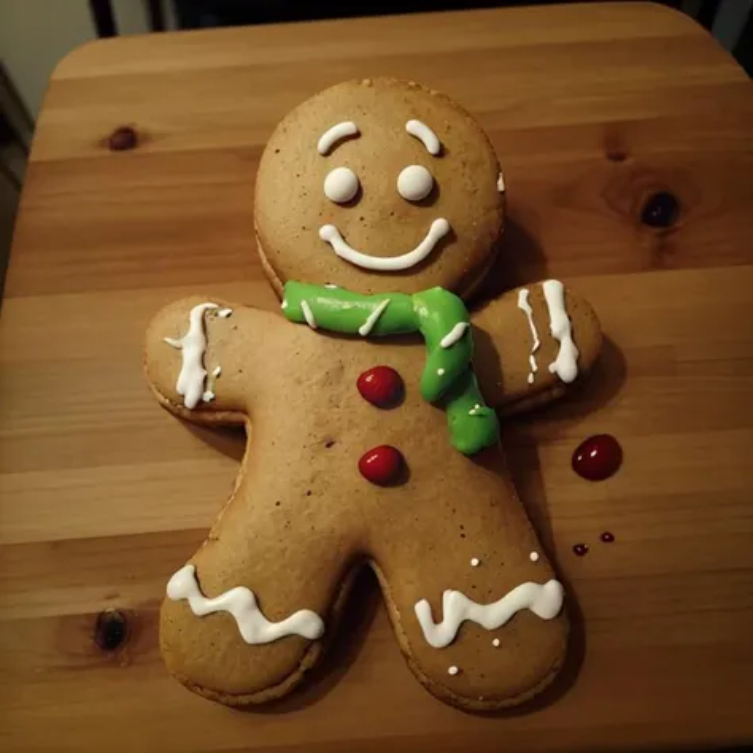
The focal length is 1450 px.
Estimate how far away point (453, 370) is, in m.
0.333
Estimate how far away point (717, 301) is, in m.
0.384
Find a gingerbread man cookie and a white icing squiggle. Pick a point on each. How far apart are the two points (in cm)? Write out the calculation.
Gingerbread man cookie: pixel (370, 413), depth ≈ 33.8 cm
White icing squiggle: pixel (243, 610), depth ≈ 32.8 cm
Offset across the image ≈ 5.3 cm
Depth offset = 33.8 − 32.8 = 1.0 cm
Total distance = √(offset across the image² + depth offset²) = √(5.3² + 1.0²) = 5.4 cm
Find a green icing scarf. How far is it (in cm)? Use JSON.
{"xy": [407, 320], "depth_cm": 33.7}
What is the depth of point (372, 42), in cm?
42.4
